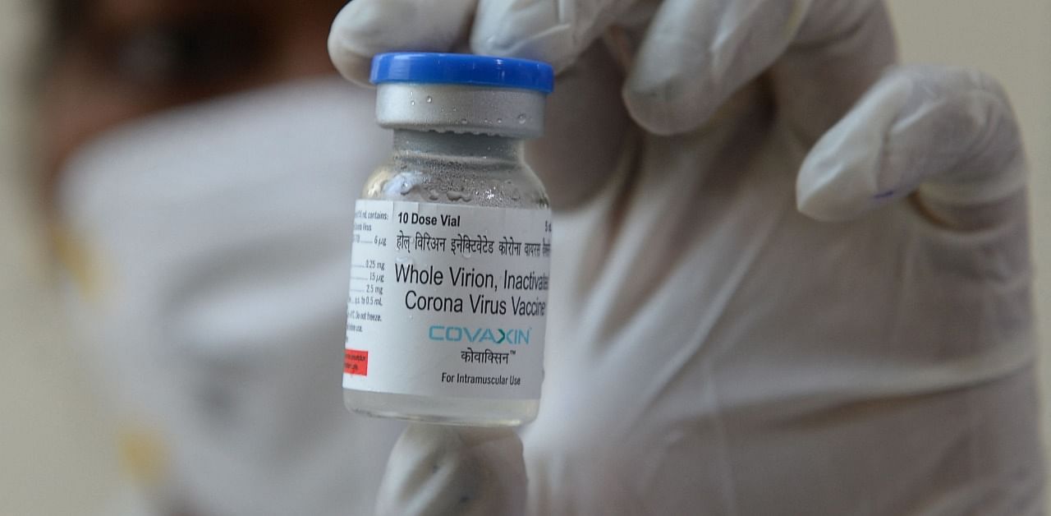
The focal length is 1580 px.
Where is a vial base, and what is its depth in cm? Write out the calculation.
Position in the image: (442, 407)
Endpoints: (342, 399), (534, 414)
Size in pixels = sqrt((534 - 342)**2 + (414 - 399)**2) = 193 px
Real size ~ 2.2 cm
Distance = focal length * real size / size in pixels = 1580 * 2.2 / 193 = 18.0 cm
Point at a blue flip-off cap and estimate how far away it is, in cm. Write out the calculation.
Position in the image: (461, 71)
Endpoints: (374, 66), (554, 75)
Size in pixels = sqrt((554 - 374)**2 + (75 - 66)**2) = 180 px
Real size ~ 2.1 cm
Distance = focal length * real size / size in pixels = 1580 * 2.1 / 180 = 18.4 cm
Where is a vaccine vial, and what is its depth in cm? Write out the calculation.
Position in the image: (450, 245)
Endpoints: (440, 421), (462, 56)
Size in pixels = sqrt((462 - 440)**2 + (421 - 56)**2) = 366 px
Real size ~ 4.2 cm
Distance = focal length * real size / size in pixels = 1580 * 4.2 / 366 = 18.1 cm
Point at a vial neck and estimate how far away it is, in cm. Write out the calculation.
Position in the image: (457, 145)
Endpoints: (394, 140), (521, 149)
Size in pixels = sqrt((521 - 394)**2 + (149 - 140)**2) = 127 px
Real size ~ 1.5 cm
Distance = focal length * real size / size in pixels = 1580 * 1.5 / 127 = 18.7 cm
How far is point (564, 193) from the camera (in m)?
0.231
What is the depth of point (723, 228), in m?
0.227
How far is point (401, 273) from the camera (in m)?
0.181
